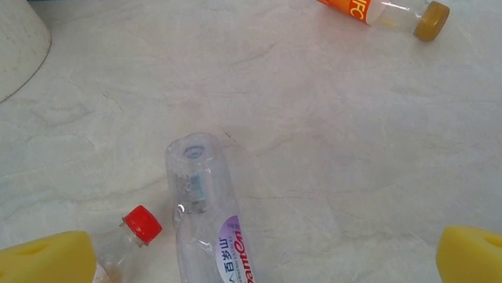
Is the gripper's horizontal pixel coordinate larger or smaller than the red-capped bottle located at (x=126, y=257)'s, when x is measured from the right edge of the camera image?
a) larger b) smaller

b

Would shifting the gripper to the right, as the camera sees it, shrink its sideways misalignment with the red-capped bottle located at (x=126, y=257)?
a) yes b) no

b

